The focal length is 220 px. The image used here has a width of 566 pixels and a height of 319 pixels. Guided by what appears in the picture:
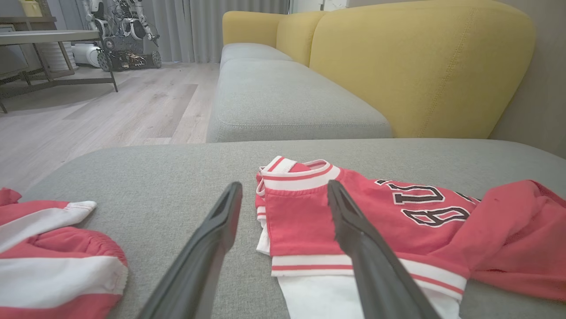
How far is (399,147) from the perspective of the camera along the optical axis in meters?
0.412

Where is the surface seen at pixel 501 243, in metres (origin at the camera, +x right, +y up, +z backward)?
(0.188, -0.064, -0.178)

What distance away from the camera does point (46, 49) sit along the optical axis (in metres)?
2.028

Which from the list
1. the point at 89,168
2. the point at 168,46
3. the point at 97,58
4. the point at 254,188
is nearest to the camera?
the point at 254,188

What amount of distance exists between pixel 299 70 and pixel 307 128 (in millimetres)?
691

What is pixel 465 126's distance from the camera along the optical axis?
638 millimetres

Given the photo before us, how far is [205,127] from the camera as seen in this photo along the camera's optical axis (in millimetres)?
1306

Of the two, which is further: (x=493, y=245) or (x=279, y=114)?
(x=279, y=114)

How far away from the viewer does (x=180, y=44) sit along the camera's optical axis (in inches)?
120.46

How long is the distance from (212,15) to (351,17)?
9.115 feet

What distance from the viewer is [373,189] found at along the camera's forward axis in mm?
231

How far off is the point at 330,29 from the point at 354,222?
53.78 inches

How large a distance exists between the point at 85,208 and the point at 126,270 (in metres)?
0.115

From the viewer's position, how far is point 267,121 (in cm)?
58.3

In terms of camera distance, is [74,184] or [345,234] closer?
[345,234]

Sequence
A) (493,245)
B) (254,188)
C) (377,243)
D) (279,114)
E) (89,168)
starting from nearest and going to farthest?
(377,243) → (493,245) → (254,188) → (89,168) → (279,114)

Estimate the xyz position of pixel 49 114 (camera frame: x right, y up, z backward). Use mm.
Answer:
(-1535, 365, -1335)

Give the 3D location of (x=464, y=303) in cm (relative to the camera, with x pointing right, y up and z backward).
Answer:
(15.1, -11.3, -17.4)

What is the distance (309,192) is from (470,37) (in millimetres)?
639

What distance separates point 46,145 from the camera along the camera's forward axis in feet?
3.358

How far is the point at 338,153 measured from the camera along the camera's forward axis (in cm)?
37.5

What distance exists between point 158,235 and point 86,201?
10.7 centimetres

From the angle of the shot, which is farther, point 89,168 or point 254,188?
point 89,168
